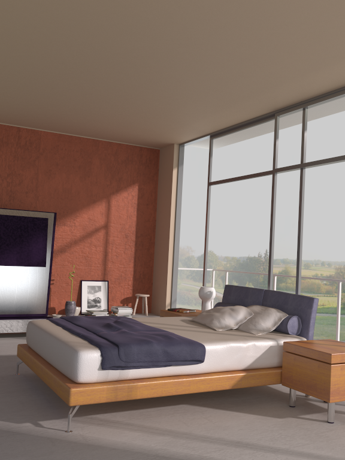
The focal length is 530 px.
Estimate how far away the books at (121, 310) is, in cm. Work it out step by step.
Edges: (110, 309), (132, 310)
Real span ≈ 35.7 cm
Span in pixels = √((132 − 110)² + (310 − 309)²) = 22 px
Depth = focal length × real span / span in pixels = 530 × 35.7 / 22 = 860.0 cm
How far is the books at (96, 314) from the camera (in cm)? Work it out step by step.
Edges: (84, 313), (108, 313)
Real span ≈ 38.1 cm
Span in pixels = 108 − 84 = 24 px
Depth = focal length × real span / span in pixels = 530 × 38.1 / 24 = 841.4 cm
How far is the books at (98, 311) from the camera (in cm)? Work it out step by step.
Edges: (86, 311), (108, 311)
Real span ≈ 34.5 cm
Span in pixels = 108 − 86 = 22 px
Depth = focal length × real span / span in pixels = 530 × 34.5 / 22 = 831.1 cm
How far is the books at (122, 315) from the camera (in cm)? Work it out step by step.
Edges: (110, 315), (132, 315)
Real span ≈ 36.3 cm
Span in pixels = 132 − 110 = 22 px
Depth = focal length × real span / span in pixels = 530 × 36.3 / 22 = 874.5 cm
